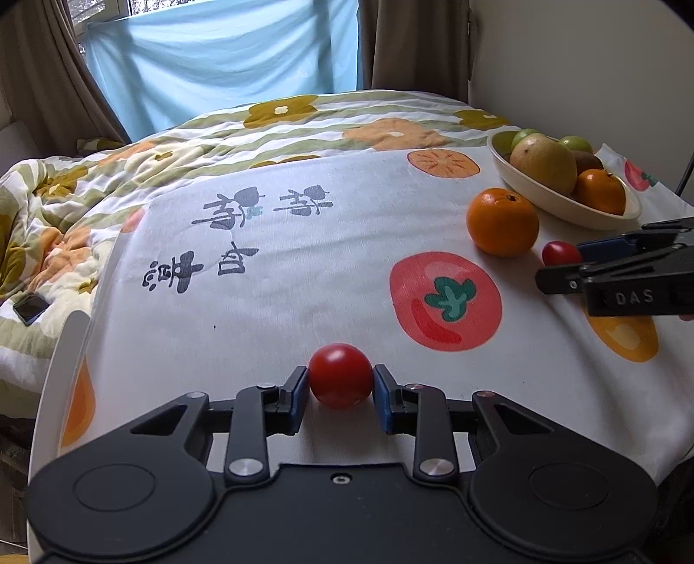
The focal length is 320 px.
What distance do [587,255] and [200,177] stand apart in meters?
0.853

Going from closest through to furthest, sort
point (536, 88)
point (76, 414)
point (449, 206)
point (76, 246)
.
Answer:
1. point (76, 414)
2. point (449, 206)
3. point (76, 246)
4. point (536, 88)

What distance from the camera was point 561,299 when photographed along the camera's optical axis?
0.202 m

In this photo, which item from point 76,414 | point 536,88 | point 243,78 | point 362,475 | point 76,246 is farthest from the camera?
point 243,78

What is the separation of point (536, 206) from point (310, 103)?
3.395 feet

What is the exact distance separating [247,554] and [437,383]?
14.7 cm

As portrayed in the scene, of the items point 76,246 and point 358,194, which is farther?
point 76,246

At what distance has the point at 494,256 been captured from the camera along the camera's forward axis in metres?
0.232

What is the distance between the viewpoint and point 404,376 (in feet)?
0.569

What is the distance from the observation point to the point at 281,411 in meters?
0.104

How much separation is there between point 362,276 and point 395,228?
60mm

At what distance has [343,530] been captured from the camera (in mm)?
46

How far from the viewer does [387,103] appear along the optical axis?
1.021 m

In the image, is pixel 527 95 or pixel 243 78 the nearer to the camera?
pixel 527 95

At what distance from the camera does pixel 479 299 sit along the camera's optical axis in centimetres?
20.6

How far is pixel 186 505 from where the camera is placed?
0.046 meters

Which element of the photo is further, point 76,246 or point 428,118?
point 428,118

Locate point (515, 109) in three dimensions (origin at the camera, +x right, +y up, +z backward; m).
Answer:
(0.719, 0.798, -1.033)

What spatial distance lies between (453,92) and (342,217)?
4.973 feet

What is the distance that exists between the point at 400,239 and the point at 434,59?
150.5 centimetres

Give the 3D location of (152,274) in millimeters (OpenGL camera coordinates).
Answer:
(-158, 22, -236)

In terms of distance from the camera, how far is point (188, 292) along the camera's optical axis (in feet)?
0.723

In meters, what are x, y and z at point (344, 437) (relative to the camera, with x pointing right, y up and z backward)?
(0.001, -0.068, -0.153)
